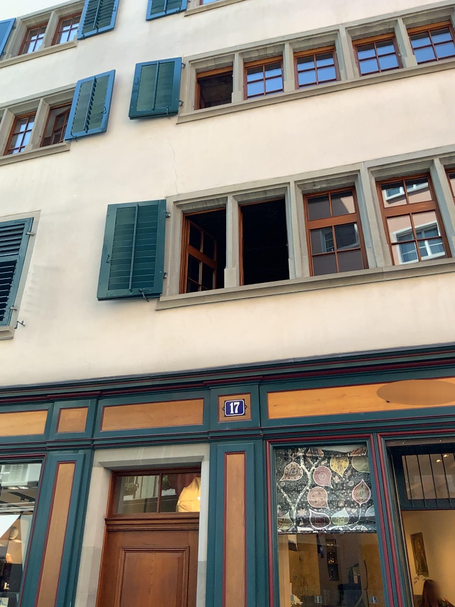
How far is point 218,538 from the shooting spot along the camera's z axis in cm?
435

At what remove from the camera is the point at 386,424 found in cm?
439

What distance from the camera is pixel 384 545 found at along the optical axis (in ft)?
13.1

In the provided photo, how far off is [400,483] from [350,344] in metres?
1.30

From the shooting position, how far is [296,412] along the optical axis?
4.65m

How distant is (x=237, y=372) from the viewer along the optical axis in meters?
4.88

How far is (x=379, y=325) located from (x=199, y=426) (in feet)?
6.46

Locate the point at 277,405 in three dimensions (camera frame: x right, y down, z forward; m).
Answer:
(0.46, 0.97, 4.73)

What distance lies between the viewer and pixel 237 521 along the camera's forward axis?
434 cm

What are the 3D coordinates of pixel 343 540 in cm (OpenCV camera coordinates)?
(96, 200, 424)

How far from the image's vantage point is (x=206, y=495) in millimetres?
4574

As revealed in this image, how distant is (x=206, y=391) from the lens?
4.93 m

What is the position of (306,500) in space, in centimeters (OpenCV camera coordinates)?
(68, 173, 443)

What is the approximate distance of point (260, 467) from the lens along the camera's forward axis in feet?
14.9
